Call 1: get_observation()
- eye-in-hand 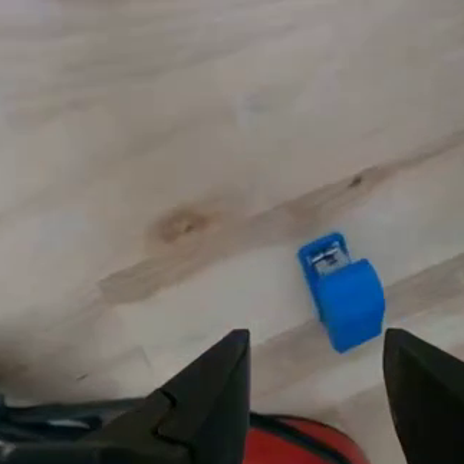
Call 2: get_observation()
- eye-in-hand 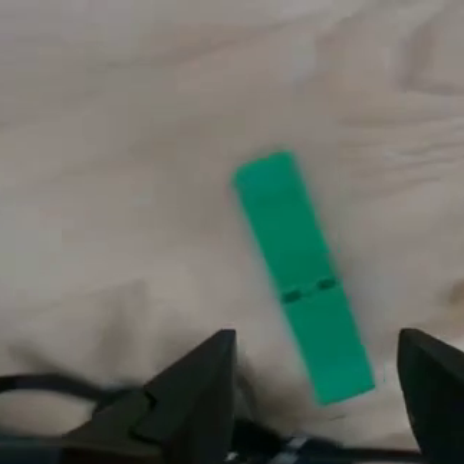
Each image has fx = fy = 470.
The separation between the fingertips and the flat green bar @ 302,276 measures 27 mm.
